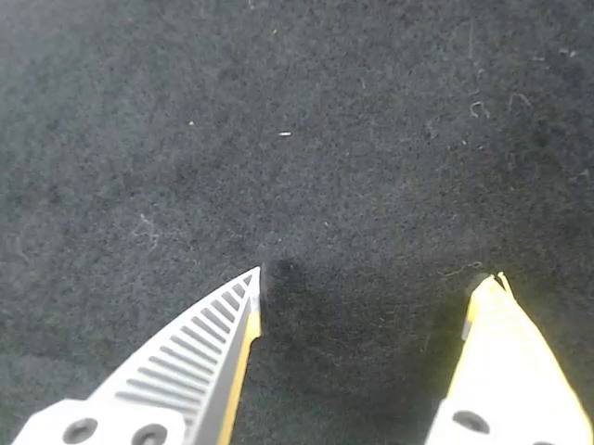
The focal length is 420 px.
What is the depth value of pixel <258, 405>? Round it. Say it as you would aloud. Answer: Thirteen centimetres
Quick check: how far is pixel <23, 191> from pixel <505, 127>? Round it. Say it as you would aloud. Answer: Fourteen centimetres
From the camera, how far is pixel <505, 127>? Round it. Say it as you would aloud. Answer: Twelve centimetres
